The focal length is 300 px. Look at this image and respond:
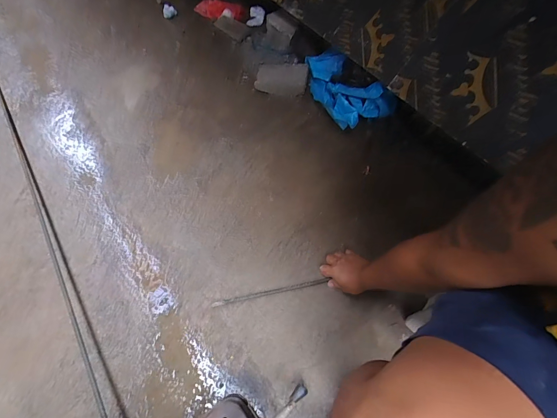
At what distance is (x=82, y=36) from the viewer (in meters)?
1.397

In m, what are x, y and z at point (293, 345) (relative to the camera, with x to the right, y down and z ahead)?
(0.035, 0.320, 0.708)

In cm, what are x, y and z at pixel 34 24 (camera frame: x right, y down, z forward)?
(-118.8, -90.0, 147.4)

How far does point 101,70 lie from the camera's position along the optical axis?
126.5 centimetres

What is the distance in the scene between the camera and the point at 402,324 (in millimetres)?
726

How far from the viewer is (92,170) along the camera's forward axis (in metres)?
0.985

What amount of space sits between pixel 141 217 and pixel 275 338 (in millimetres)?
523

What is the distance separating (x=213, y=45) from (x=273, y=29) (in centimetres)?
27.9

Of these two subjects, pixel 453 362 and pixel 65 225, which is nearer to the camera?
pixel 453 362

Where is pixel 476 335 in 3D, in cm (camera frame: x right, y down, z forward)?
(18.5, 11.8, 28.3)

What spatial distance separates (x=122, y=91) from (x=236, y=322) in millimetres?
1019

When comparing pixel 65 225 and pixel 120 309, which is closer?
pixel 120 309

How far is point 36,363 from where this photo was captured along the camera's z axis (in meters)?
0.715

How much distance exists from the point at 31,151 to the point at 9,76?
526 millimetres

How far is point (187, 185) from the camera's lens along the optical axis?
0.944m

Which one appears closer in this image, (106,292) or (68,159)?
(106,292)

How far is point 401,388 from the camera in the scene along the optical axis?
0.251 meters

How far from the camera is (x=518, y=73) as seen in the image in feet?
2.243

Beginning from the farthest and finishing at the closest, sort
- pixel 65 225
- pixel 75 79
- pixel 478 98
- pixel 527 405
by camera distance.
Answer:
pixel 75 79
pixel 65 225
pixel 478 98
pixel 527 405

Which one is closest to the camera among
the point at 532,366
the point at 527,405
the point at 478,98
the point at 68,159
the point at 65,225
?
the point at 527,405

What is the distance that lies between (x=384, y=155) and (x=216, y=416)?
0.846 m

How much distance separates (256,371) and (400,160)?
738mm

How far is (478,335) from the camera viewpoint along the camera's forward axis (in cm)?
28.2
